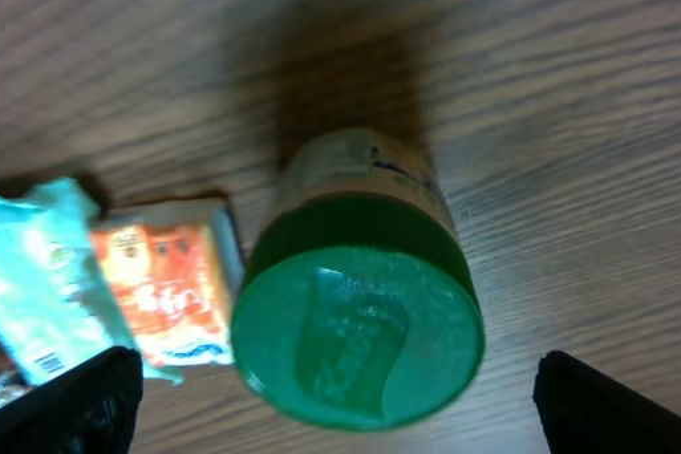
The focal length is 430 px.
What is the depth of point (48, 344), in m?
0.201
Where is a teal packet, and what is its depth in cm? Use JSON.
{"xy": [9, 250], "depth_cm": 16.4}
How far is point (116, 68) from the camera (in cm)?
16.0
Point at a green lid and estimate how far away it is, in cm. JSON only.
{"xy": [359, 325], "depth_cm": 10.8}
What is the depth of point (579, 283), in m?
0.199
